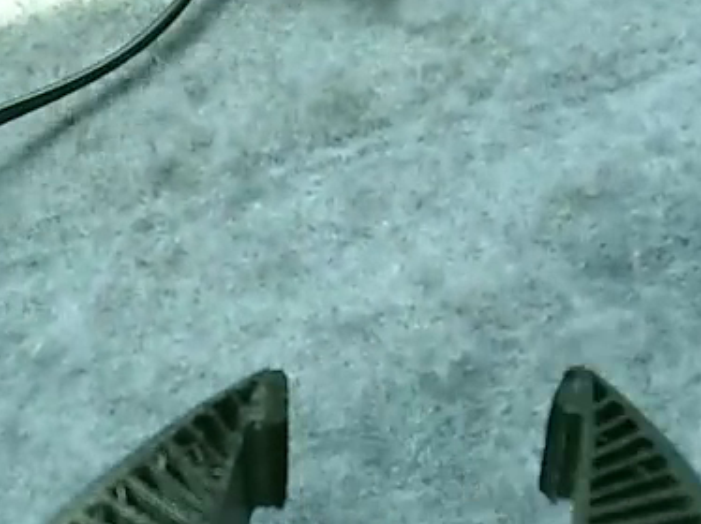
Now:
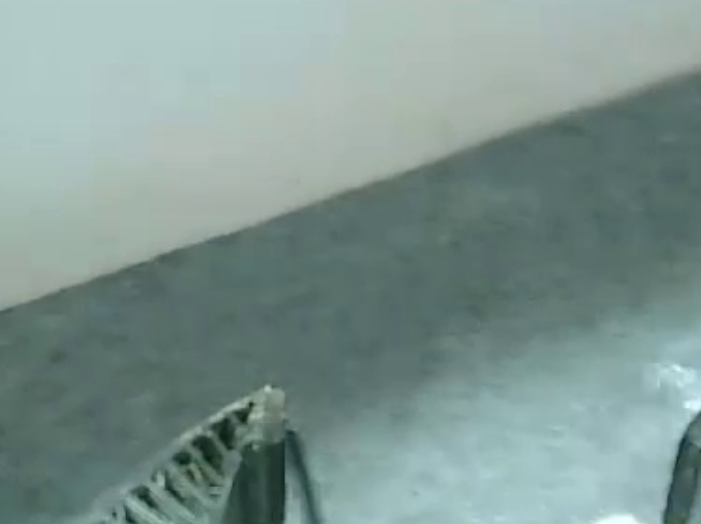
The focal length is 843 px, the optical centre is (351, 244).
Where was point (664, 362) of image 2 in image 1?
out of view
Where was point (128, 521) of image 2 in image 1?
on the gripper
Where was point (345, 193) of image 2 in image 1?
out of view
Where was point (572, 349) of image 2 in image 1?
out of view
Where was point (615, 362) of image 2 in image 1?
out of view
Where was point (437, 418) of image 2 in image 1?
out of view
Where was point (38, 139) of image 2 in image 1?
out of view
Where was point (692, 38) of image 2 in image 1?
out of view
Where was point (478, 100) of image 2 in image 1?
out of view
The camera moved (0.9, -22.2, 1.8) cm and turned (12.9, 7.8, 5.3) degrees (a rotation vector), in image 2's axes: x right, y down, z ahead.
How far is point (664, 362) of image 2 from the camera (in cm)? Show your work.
Same point in image 1: out of view, so can't triangulate
Depth ≈ 29.7 cm
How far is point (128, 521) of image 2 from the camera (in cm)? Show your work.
Same point in image 1: it moves with the camera, so can't triangulate
Depth ≈ 9.4 cm
